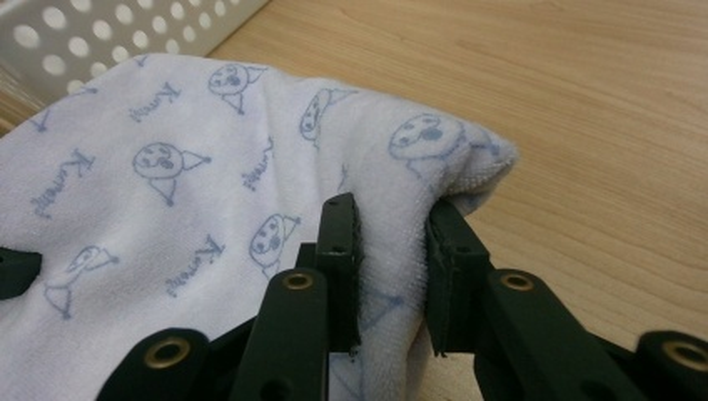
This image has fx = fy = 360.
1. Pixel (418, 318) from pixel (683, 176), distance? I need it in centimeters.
About 16.2 cm
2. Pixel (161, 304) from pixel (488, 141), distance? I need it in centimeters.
About 10.9 cm
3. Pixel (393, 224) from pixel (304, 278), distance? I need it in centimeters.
About 2.6 cm
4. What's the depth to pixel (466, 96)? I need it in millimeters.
About 206 mm
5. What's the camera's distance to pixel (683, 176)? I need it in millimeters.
About 165 mm
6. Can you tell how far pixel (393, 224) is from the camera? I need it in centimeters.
About 8.6 cm
